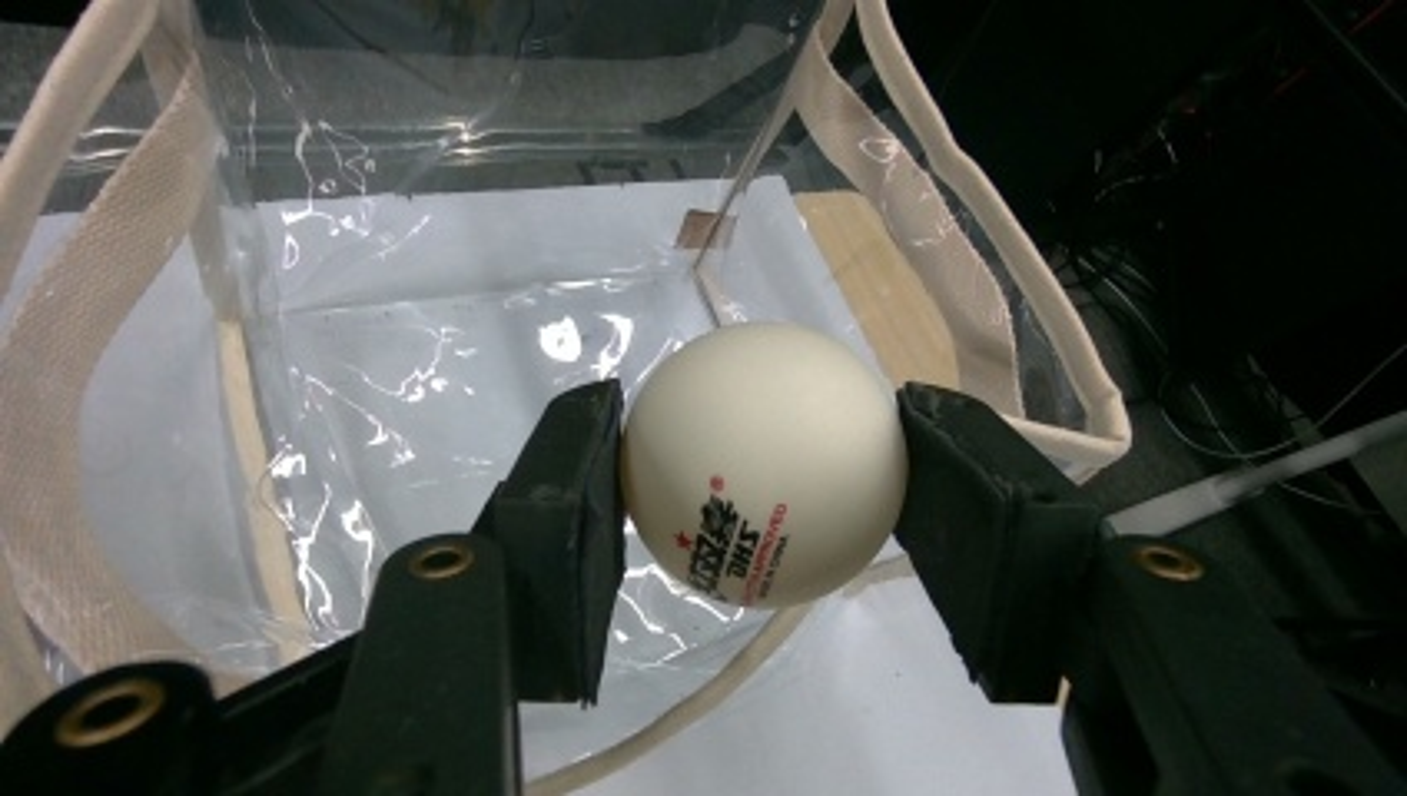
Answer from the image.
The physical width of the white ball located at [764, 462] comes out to 3.3 cm.
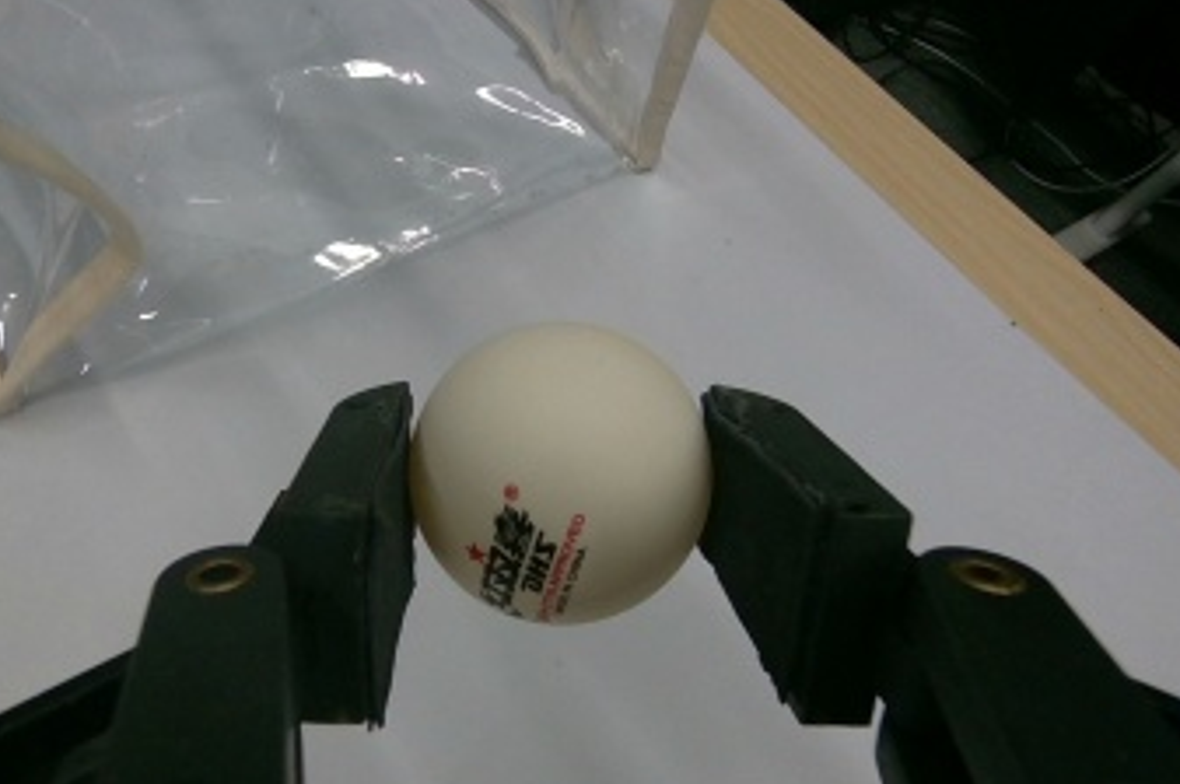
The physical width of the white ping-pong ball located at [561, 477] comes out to 3.3 cm.
